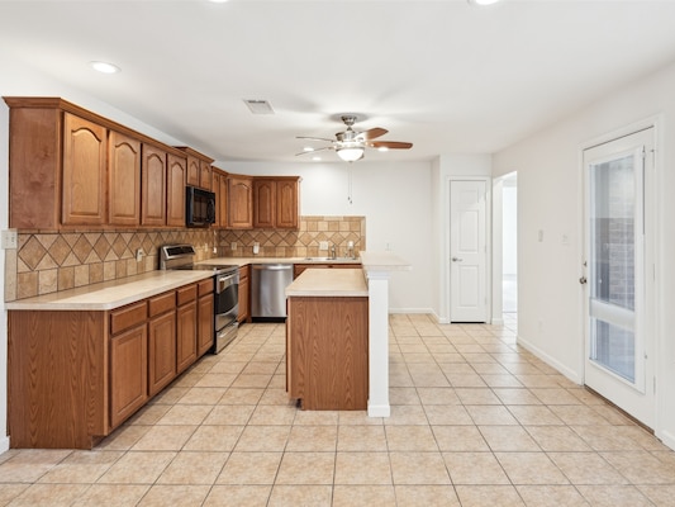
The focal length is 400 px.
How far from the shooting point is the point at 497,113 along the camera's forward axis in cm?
371

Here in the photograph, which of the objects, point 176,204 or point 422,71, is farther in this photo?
point 176,204

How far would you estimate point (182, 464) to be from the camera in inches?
91.4

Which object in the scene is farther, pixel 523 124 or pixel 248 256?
pixel 248 256

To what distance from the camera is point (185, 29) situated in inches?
86.0

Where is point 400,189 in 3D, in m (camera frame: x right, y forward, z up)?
(1.00, 6.39, 1.01)

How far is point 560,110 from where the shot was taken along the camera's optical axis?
359 cm

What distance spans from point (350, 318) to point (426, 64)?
1.84 m

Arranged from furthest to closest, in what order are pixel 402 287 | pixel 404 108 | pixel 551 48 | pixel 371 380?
pixel 402 287 → pixel 404 108 → pixel 371 380 → pixel 551 48

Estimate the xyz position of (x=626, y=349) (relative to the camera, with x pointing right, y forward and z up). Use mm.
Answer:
(2141, 3020, -710)

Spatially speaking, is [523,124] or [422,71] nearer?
[422,71]

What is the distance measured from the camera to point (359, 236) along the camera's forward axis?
6456 millimetres

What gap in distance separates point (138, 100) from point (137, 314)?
1.82 meters

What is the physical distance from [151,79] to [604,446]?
388 centimetres

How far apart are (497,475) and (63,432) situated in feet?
8.38

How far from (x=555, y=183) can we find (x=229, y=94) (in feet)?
10.2

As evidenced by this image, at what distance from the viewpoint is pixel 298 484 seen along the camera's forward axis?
2.13 m

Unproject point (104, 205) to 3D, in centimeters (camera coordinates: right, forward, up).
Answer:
(-169, 291, 34)

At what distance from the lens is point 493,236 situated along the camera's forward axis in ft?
19.0

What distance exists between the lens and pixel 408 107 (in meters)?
3.54

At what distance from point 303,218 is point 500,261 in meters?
3.03

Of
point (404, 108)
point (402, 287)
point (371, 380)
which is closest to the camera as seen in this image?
point (371, 380)

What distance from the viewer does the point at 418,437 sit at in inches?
104
